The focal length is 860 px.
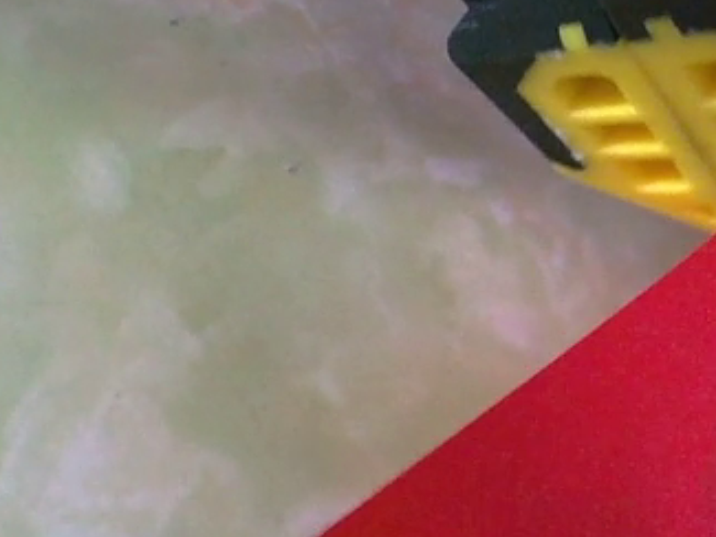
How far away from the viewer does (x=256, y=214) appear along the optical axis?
177mm

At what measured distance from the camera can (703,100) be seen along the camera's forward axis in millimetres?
115

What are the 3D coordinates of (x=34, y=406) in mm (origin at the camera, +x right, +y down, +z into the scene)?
(-56, 24, 146)

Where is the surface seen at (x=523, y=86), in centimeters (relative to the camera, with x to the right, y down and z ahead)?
(2.4, -2.6, 12.6)

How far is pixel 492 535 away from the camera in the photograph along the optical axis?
0.114 metres

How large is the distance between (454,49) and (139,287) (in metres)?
0.076

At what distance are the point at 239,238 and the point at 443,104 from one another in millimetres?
65

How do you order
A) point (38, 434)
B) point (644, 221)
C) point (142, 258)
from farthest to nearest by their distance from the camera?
1. point (644, 221)
2. point (142, 258)
3. point (38, 434)

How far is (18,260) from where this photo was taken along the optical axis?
15.6 cm

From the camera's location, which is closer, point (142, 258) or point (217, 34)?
point (142, 258)

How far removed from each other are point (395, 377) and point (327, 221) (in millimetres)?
36

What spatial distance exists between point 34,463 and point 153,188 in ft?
0.194

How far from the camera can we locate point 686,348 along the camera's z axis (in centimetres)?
13.6

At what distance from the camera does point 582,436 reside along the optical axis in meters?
0.123

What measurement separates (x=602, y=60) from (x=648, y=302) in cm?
3.8

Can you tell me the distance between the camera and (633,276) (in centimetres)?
20.3

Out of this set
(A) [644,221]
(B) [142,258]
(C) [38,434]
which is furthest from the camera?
(A) [644,221]

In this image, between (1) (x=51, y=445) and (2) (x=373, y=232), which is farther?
(2) (x=373, y=232)

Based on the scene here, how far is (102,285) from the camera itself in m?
0.160

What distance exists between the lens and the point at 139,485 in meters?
0.146

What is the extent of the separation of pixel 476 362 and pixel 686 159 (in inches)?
2.57

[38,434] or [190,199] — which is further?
[190,199]

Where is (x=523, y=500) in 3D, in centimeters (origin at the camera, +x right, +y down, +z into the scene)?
(2.2, 3.2, 11.7)
